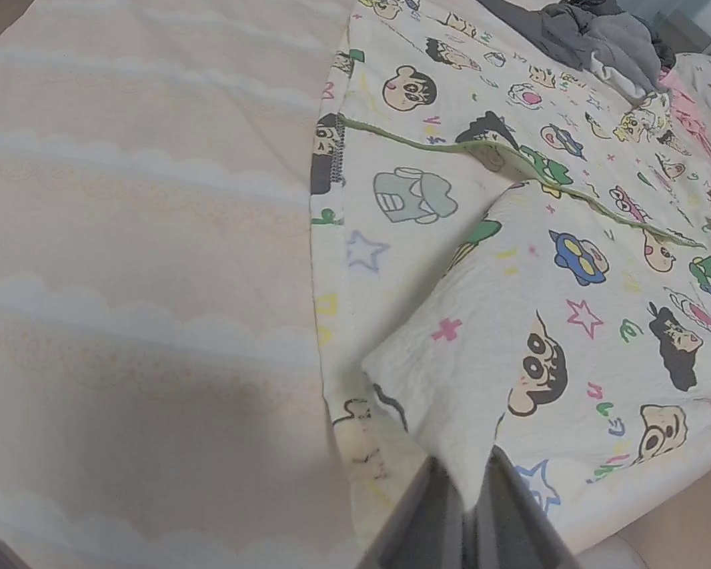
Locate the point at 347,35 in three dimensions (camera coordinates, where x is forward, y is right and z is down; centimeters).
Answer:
(25.0, -1.8, -20.2)

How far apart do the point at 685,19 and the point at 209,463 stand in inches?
92.17

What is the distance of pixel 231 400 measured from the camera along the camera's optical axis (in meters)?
0.12

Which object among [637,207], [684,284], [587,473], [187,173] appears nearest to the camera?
[587,473]

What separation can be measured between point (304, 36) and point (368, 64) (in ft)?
0.19

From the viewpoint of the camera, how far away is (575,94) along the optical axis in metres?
0.32

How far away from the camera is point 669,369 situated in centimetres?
13.6

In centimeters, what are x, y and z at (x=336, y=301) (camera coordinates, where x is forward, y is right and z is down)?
(14.8, -0.8, 0.7)

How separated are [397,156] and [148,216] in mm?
133

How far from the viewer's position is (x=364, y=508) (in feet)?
0.37

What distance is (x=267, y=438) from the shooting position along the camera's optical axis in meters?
0.12

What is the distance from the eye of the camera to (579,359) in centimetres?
13.2

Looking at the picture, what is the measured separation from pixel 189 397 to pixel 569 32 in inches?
23.00

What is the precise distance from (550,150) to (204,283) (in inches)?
10.52

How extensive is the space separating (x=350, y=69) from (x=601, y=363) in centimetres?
25.0

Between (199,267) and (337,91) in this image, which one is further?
(337,91)

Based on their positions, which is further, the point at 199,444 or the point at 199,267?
the point at 199,267

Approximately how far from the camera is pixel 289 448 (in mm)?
119

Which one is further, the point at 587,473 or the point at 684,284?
the point at 684,284

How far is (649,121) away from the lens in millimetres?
334

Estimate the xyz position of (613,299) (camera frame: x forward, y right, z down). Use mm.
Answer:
(159, 144, 10)

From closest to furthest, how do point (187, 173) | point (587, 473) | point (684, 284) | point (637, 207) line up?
1. point (587, 473)
2. point (187, 173)
3. point (684, 284)
4. point (637, 207)

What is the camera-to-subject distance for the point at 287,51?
22.7cm
